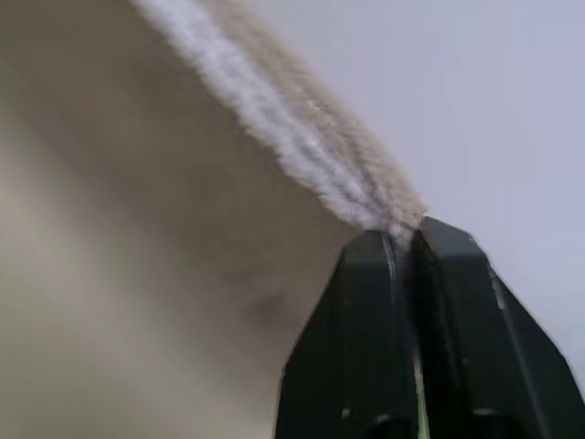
Prompt: Has the point at (563, 397) got more than 10 cm of space between it and the camera?
Response: no

Prompt: Camera distance of the point at (432, 294)?
Response: 7.4 cm

Prompt: So how far away from us is the point at (465, 322) in this picture?
Response: 6.6 cm

Prompt: Along the viewing direction, how far away is the point at (542, 371)?
Response: 6.2 cm

Prompt: What's the range from the camera to the point at (565, 405)?
Response: 6.0 cm

Prompt: Estimate the camera's range to the point at (457, 369).
Response: 6.3 cm

